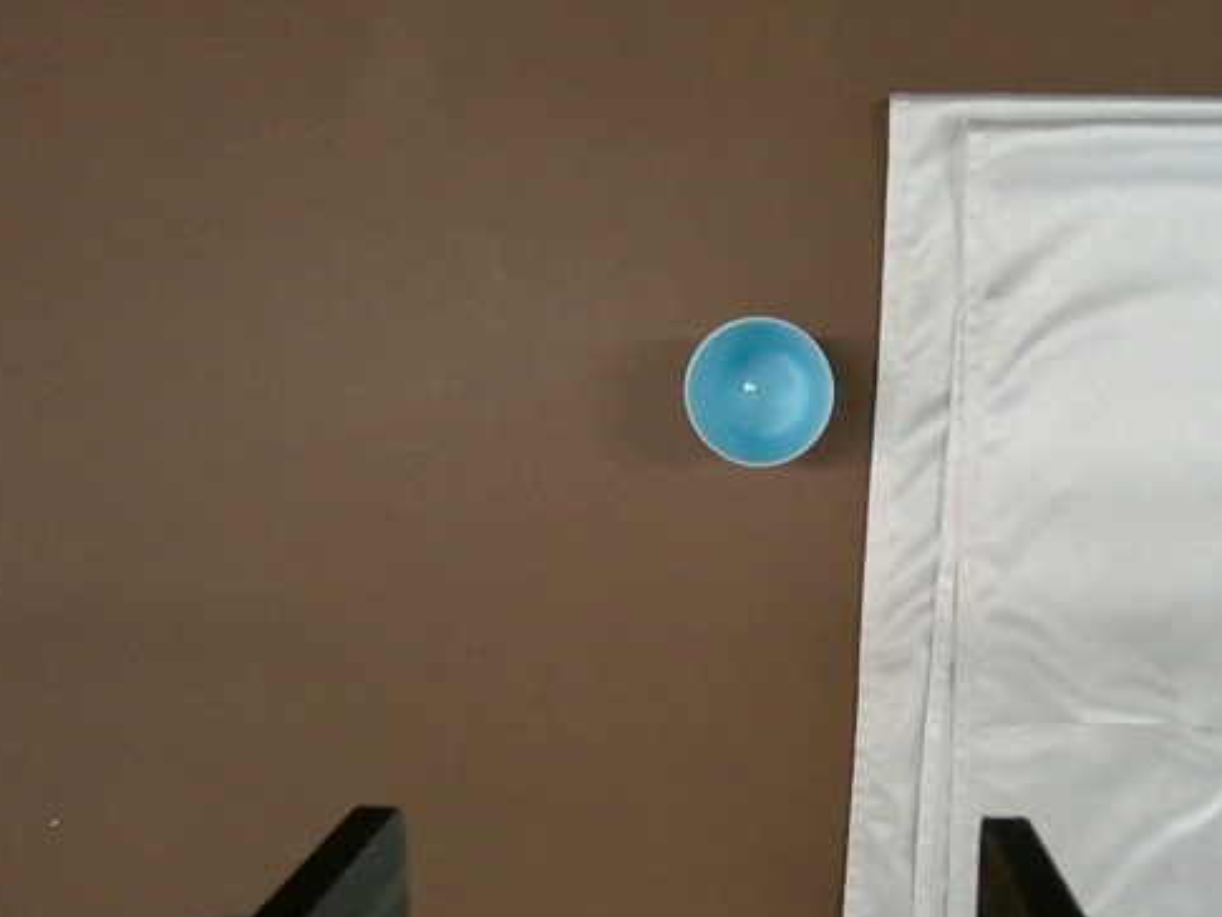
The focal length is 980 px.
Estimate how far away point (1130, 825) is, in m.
0.59
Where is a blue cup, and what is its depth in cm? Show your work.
Location: (757, 386)
Opposite edges: (758, 318), (758, 464)
Size in the image = 464 - 318 = 146 px
Real size ≈ 8.2 cm
Depth = focal length · real size / size in the image = 980 · 8.2 / 146 = 55.0 cm
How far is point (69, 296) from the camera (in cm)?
59.6
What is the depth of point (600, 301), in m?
0.58
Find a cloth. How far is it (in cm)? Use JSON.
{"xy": [1210, 532], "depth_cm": 57.7}
